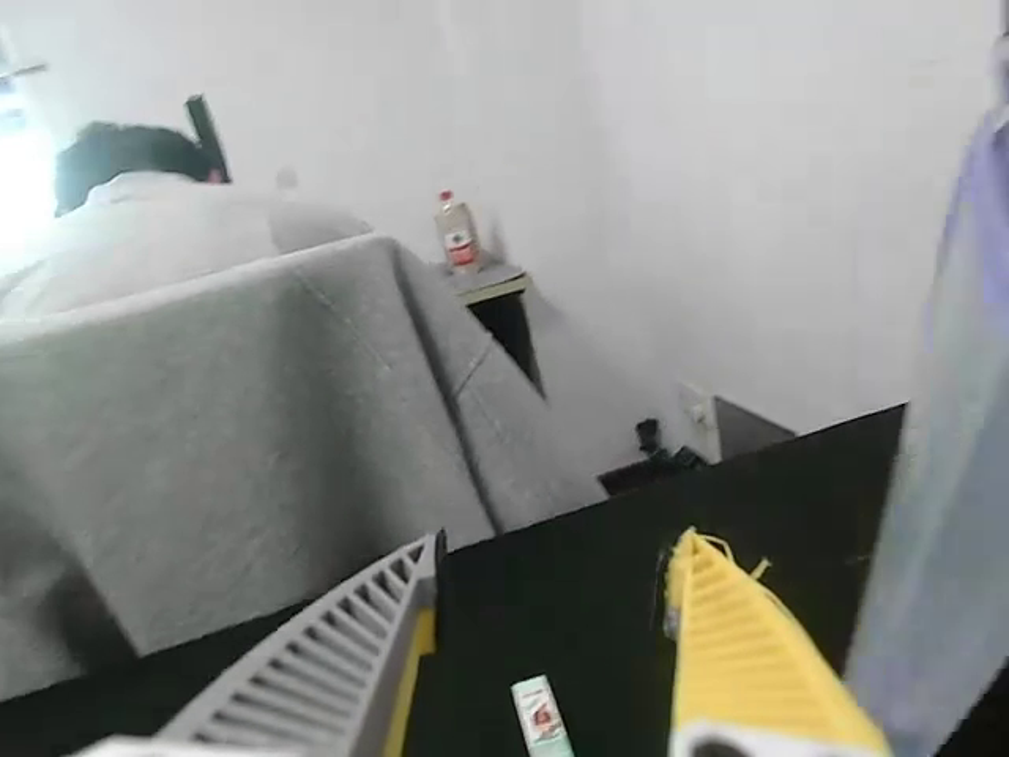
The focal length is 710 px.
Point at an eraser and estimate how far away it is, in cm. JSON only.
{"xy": [539, 718], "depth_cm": 34.3}
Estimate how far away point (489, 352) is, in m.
0.580
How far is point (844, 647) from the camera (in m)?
0.347
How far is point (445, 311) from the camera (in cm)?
57.3
